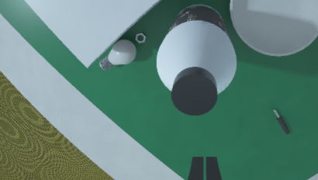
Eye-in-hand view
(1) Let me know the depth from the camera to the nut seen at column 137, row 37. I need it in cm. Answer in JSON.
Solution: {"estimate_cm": 35.3}
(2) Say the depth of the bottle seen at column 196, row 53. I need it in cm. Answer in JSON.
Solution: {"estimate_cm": 18.8}
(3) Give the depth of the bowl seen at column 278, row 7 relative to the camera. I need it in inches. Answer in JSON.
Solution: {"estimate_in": 12.0}
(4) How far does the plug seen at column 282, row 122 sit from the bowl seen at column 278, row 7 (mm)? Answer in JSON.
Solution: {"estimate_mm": 176}
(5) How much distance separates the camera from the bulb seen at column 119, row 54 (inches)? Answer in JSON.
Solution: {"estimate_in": 13.3}
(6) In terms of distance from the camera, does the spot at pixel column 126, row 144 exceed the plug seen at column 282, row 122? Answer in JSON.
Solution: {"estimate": true}
